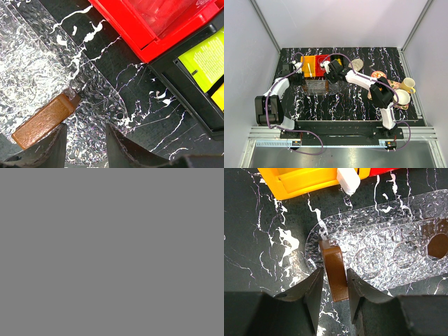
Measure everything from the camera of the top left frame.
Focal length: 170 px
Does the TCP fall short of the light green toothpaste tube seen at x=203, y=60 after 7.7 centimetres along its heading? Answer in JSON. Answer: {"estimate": false}
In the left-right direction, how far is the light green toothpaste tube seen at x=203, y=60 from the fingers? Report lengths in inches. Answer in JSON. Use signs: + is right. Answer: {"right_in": 4.6}
